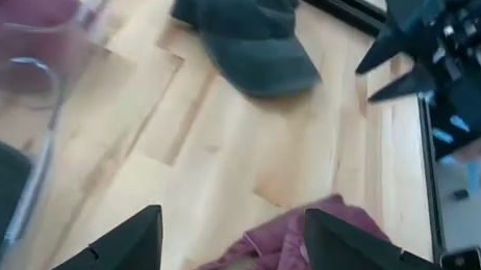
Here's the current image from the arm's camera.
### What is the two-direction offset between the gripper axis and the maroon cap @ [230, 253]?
0.011 meters to the right, then 0.126 meters down

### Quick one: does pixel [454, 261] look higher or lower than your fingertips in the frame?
lower

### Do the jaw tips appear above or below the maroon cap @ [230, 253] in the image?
above

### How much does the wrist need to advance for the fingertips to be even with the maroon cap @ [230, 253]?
~0.162 meters

